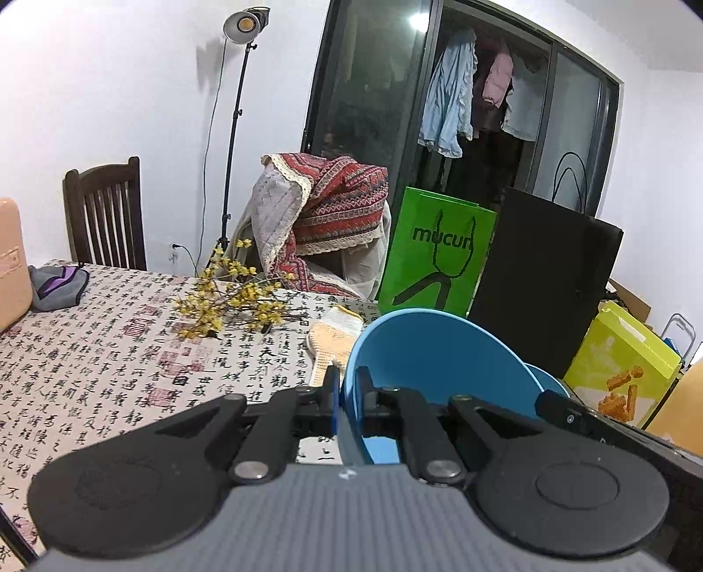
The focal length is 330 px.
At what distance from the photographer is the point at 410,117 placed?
1875 millimetres

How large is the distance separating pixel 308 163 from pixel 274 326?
809 millimetres

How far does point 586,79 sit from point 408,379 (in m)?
3.00

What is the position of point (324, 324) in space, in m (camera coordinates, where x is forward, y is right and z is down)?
(0.618, -0.047, 0.058)

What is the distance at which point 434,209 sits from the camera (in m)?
0.58

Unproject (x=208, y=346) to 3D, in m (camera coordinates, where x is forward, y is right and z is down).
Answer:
(0.512, -0.236, 0.090)

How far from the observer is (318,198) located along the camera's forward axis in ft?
3.52

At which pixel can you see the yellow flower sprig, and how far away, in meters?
[232,295], 0.590 meters

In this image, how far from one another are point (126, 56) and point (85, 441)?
1201 mm

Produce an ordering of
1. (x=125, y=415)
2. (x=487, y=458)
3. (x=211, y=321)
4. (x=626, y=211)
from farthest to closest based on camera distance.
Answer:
(x=626, y=211) > (x=211, y=321) > (x=125, y=415) > (x=487, y=458)

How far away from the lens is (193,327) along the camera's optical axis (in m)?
0.53

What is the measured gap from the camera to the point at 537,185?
6.900 feet

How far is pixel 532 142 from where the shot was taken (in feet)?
8.58

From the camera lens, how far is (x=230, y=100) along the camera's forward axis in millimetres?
1482

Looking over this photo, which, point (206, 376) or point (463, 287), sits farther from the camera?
point (463, 287)

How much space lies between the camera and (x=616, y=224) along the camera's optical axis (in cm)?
213.5

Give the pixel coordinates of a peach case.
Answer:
(11, 263)

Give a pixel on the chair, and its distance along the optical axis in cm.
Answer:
(105, 216), 86.9 cm

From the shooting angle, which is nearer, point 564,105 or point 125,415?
point 125,415

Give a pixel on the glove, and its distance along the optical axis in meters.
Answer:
(332, 341), 0.571 meters

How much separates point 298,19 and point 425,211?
5.697 ft

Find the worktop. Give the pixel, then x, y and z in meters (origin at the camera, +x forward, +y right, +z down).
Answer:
(110,347), at (0.441, -0.402, 0.091)

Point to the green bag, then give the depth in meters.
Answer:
(434, 255), 0.620 meters
